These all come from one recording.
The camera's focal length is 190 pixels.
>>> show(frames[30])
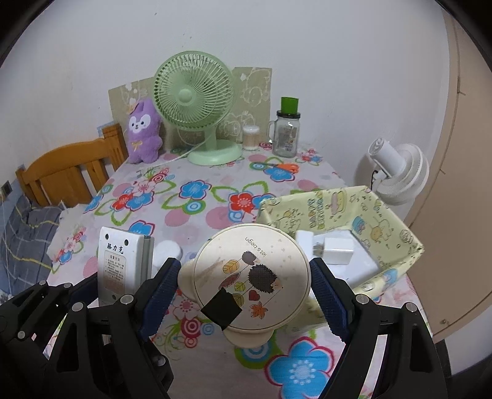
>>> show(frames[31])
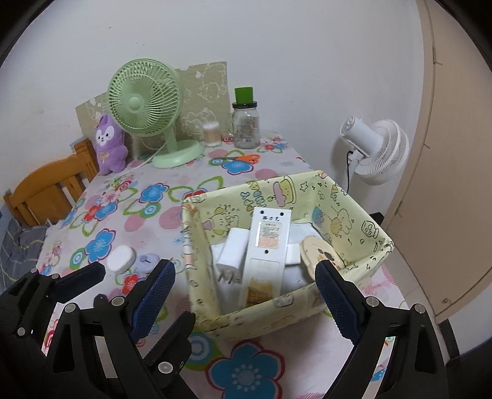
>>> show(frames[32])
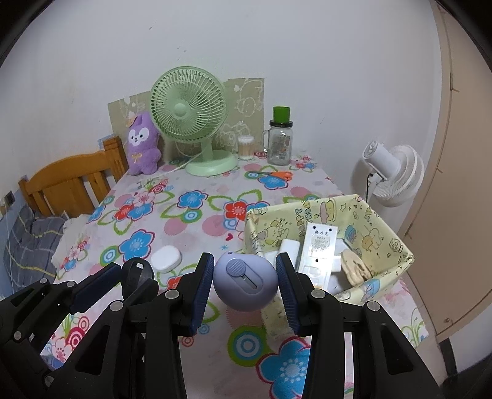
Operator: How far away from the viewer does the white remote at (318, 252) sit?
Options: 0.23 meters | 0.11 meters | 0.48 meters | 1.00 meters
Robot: 0.23 meters
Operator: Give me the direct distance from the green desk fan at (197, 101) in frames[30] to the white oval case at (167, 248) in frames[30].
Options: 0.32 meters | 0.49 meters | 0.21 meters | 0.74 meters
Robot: 0.32 meters
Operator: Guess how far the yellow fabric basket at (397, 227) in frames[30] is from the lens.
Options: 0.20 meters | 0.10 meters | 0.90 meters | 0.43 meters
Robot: 0.20 meters
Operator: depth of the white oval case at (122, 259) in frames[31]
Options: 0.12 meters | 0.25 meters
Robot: 0.25 meters
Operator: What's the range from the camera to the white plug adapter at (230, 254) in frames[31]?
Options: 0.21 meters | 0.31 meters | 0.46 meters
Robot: 0.21 meters
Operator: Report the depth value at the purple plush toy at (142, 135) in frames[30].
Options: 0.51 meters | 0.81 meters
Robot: 0.51 meters
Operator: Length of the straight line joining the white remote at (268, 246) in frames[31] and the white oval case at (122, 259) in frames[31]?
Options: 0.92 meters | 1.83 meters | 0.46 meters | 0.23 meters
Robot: 0.23 meters
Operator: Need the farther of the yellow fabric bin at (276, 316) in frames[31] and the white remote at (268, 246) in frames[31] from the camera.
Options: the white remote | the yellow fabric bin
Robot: the white remote
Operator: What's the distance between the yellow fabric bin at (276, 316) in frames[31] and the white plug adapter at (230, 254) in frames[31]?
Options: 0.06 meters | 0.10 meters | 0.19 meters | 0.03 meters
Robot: 0.10 meters
